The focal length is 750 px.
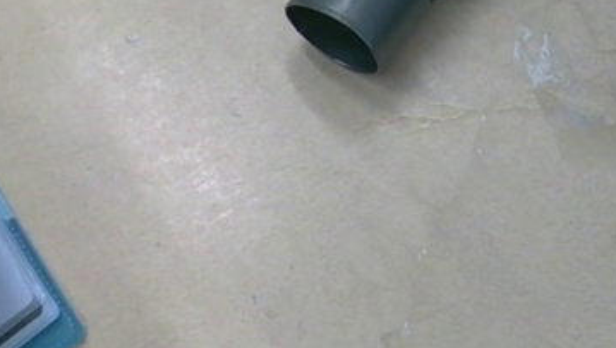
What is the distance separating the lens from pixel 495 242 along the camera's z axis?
27.1 centimetres

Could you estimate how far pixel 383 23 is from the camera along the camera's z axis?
0.842 ft

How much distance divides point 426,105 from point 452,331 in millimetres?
82

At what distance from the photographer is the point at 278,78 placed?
0.964 feet

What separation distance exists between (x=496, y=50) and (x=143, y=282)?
15.5cm

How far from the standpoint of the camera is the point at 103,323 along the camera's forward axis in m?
0.27

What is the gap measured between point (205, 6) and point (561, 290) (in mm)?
170

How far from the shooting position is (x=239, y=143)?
287mm

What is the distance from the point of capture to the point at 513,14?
0.967ft

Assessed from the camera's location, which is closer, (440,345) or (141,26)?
(440,345)

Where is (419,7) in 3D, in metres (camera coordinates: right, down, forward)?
(0.036, -0.056, 0.267)

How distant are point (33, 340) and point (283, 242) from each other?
101mm

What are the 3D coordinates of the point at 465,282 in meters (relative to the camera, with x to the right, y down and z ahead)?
(0.052, 0.037, 0.267)

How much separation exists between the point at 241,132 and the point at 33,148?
3.40 inches

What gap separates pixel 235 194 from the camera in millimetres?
281

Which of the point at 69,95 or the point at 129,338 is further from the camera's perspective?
the point at 69,95

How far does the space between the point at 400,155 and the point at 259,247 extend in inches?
2.39

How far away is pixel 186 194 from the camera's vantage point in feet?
0.93

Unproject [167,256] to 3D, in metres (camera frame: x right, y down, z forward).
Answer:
(-0.053, 0.031, 0.276)

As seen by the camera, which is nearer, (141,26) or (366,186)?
(366,186)

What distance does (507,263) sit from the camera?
0.880 feet
